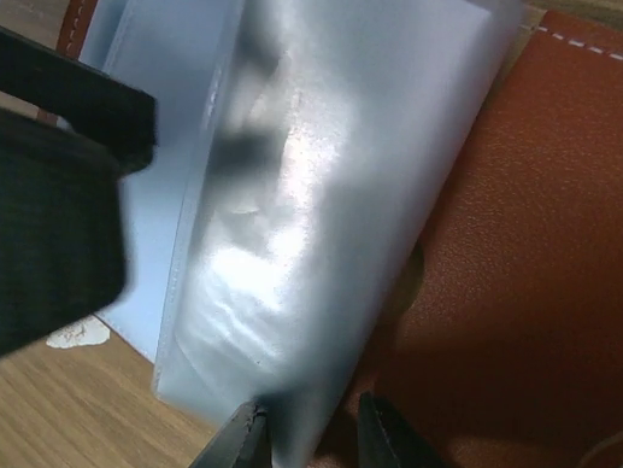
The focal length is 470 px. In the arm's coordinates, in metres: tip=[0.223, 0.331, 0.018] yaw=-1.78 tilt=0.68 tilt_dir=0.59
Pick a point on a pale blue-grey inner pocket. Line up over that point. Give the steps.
Pale blue-grey inner pocket: pixel (324, 191)
Going straight down, the gripper lands at: (316, 427)
Gap right in the picture: about 0.009 m
Gap up in the picture: about 0.046 m
Picture right, in the arm's axes = (cos(yaw), sin(yaw)) = (cos(-1.78), sin(-1.78)) = (-0.208, -0.978)
Picture up, in the arm's axes = (-sin(yaw), cos(yaw)) = (0.978, -0.208)
Move = gap right * picture right + gap up * picture up = 0.009 * (-0.208, -0.978) + 0.046 * (0.978, -0.208) = (0.043, -0.018) m
Target = tip + move = (0.223, 0.331) + (0.043, -0.018) = (0.266, 0.313) m
Length of the move = sqrt(0.043^2 + (-0.018)^2) = 0.047 m
Lined up before the move (within 0.02 m)? 0.047 >= 0.02, so no
